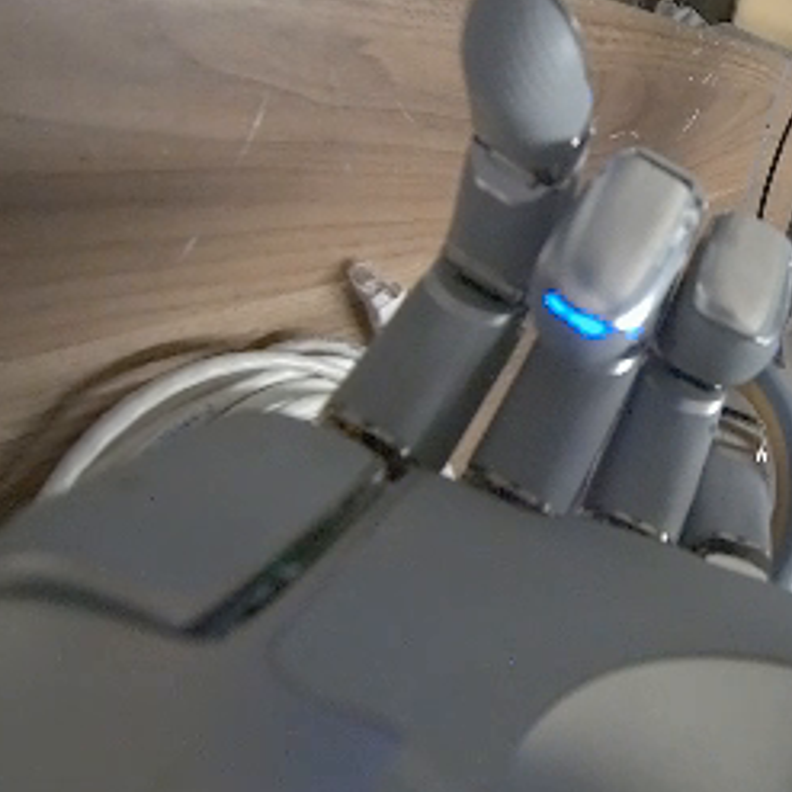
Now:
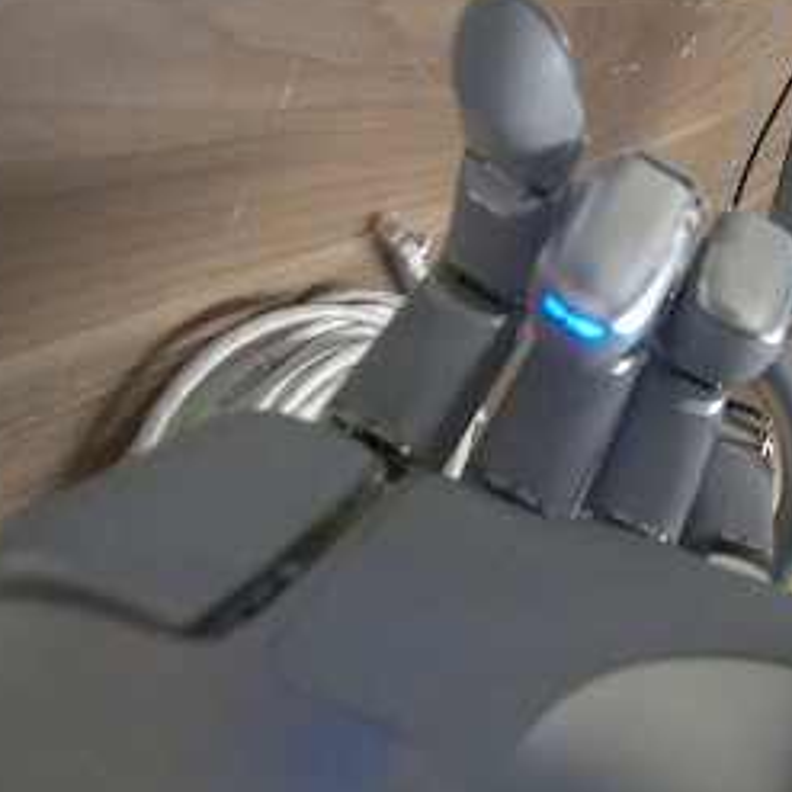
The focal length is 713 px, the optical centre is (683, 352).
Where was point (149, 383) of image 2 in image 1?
[64, 429]
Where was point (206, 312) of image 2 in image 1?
[142, 354]
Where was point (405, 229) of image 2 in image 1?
[378, 279]
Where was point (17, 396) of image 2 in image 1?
out of view
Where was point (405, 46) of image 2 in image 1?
[391, 90]
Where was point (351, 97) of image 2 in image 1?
[327, 137]
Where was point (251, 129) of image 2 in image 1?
[212, 160]
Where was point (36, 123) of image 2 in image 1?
out of view
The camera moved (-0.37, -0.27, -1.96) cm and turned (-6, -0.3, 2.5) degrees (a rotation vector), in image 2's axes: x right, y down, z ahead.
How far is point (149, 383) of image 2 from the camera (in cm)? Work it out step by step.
In image 1: (64, 429)
Lens distortion: small
Corrected for the turn = (64, 429) rotated by (6, 0.3, -2.5) degrees = (78, 380)
Parallax in x = 78 - 149 = -71 px
Pixels from centre = 78 - 683 = -605 px
Depth = (focal length × move right - pixels from centre × move ahead) / parallax = (713 × (-0.37) - (-605) × (-1.96)) / (-71) = (-263.81 - 1185.8) / (-71) = -1449.61 / (-71) = 20.4 cm
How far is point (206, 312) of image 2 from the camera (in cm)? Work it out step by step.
In image 1: (142, 354)
Lens distortion: small
Corrected for the turn = (142, 354) rotated by (6, 0.3, -2.5) degrees = (145, 303)
Parallax in x = 145 - 206 = -61 px
Pixels from centre = 145 - 683 = -538 px
Depth = (focal length × move right - pixels from centre × move ahead) / parallax = (713 × (-0.37) - (-538) × (-1.96)) / (-61) = (-263.81 - 1054.48) / (-61) = -1318.29 / (-61) = 21.6 cm
